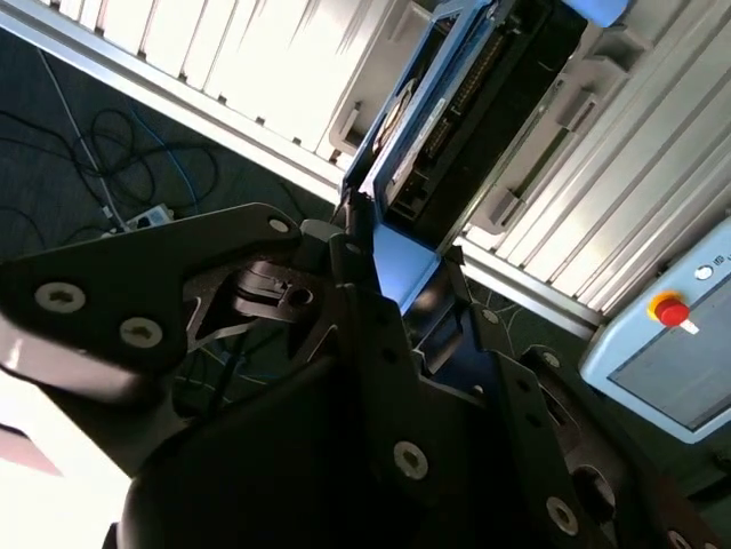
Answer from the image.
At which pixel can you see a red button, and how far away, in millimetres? (x=668, y=310), 465 mm
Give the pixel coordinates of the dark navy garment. I don't see any dark navy garment in this image.
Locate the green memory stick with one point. I'd need a view that shows the green memory stick, and this one doesn't.
